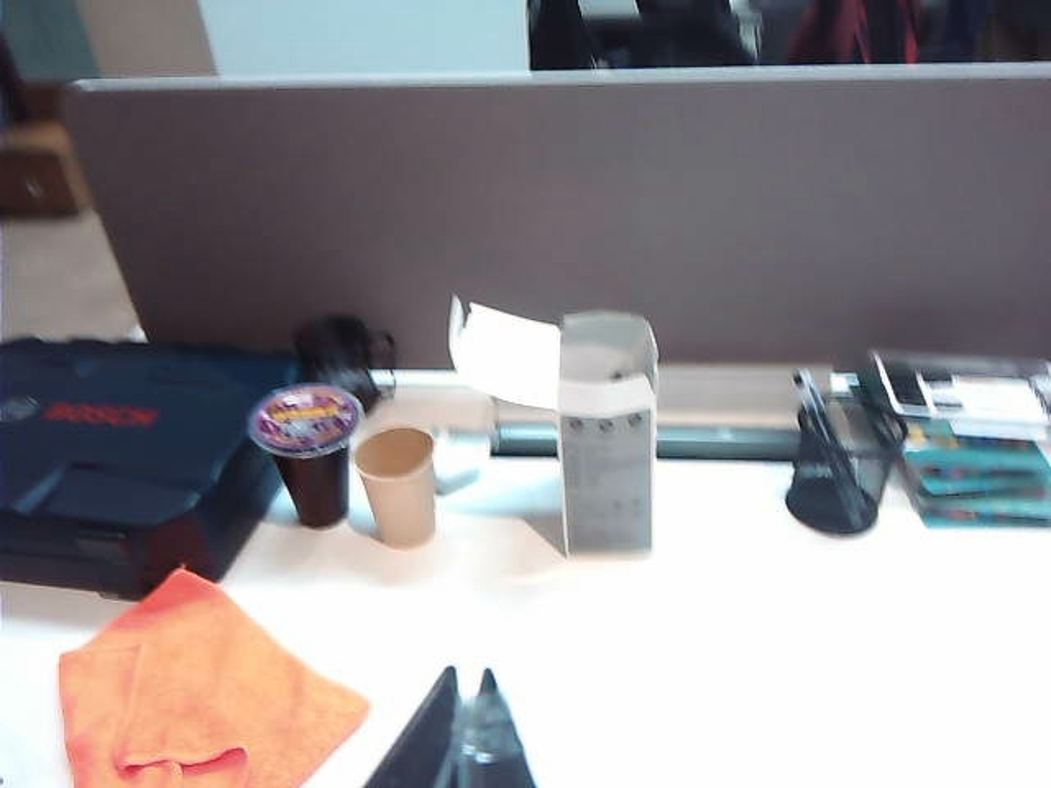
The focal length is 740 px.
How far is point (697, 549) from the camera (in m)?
0.675
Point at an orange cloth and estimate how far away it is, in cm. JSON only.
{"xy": [199, 698], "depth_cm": 55.7}
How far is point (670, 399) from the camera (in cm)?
84.7
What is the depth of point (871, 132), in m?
0.694
